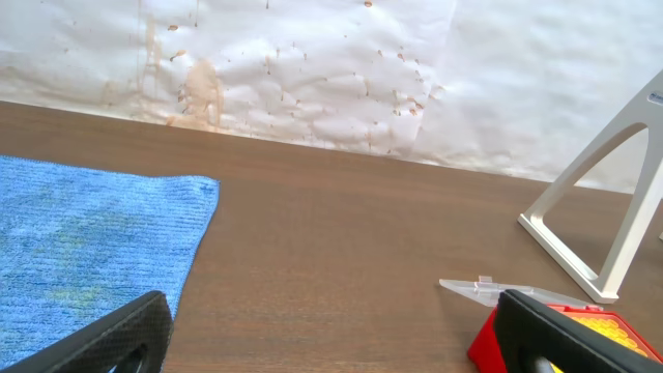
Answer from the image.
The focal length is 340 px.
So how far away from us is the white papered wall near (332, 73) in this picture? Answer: 0.574 m
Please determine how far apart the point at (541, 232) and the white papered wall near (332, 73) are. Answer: 0.410 m
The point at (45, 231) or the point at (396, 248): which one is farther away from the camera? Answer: the point at (396, 248)
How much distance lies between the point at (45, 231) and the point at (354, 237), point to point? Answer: 0.321 m
